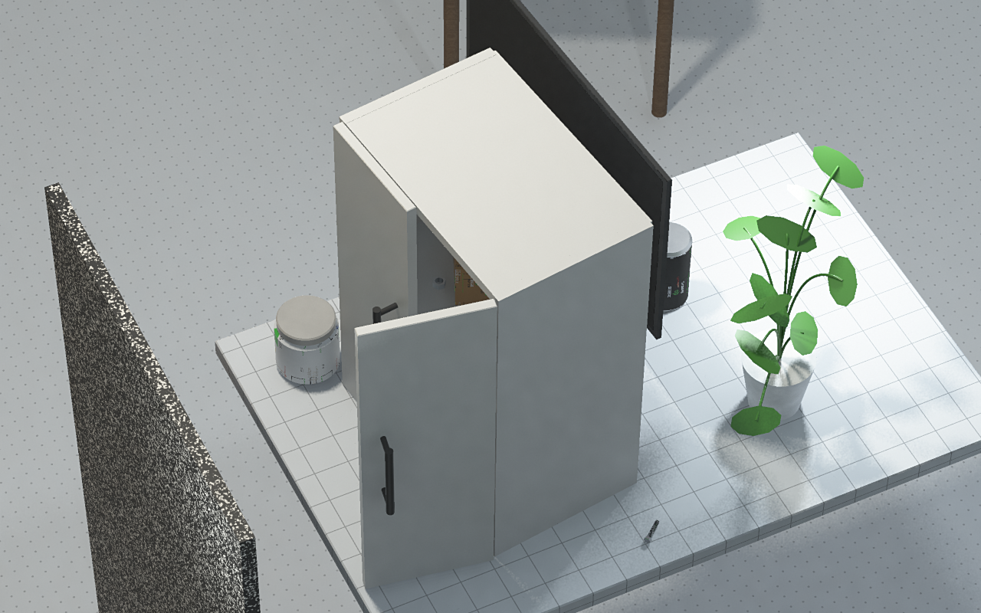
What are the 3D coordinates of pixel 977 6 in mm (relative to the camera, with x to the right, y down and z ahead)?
(916, -564, 6668)

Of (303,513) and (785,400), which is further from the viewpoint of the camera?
(303,513)

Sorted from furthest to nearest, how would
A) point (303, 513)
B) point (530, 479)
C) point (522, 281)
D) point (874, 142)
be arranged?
1. point (874, 142)
2. point (303, 513)
3. point (530, 479)
4. point (522, 281)

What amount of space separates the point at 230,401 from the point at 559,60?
1.518m

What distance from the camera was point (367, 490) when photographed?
4524mm

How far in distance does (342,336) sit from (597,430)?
0.402 m

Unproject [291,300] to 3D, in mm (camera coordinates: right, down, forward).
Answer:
(-274, -8, 4884)

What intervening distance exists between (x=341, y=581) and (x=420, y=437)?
1.346 metres

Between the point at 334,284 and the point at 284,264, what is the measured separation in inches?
3.94

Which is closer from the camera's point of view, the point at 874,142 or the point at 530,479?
the point at 530,479

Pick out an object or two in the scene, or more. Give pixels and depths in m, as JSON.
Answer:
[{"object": "jar", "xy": [306, 339], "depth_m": 4.840}]

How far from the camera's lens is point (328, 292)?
618.9 centimetres

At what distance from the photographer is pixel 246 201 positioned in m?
6.327

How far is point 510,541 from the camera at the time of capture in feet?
15.481

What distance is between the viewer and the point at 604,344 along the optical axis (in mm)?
4528

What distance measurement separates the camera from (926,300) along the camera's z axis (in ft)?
20.301

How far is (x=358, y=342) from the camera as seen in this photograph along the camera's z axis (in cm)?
430.0

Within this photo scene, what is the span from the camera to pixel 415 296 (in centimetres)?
455.7
